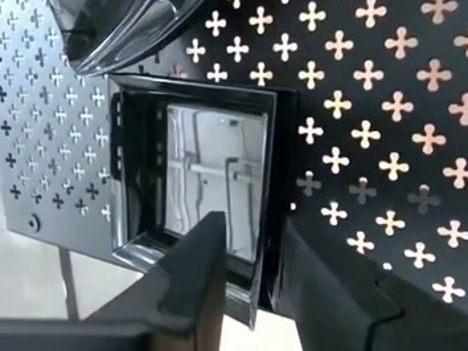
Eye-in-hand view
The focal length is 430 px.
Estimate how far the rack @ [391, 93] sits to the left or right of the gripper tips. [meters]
Best guess: 0.034m to the right.

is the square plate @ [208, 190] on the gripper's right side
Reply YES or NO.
NO

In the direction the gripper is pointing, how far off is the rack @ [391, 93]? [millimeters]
I'd say 15mm.

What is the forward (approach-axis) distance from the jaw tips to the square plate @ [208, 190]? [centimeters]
The square plate @ [208, 190] is 3.2cm ahead.

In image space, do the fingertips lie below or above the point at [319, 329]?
In the photo, the fingertips are above the point at [319, 329].

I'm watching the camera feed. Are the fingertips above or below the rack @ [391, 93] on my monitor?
In the photo, the fingertips are below the rack @ [391, 93].

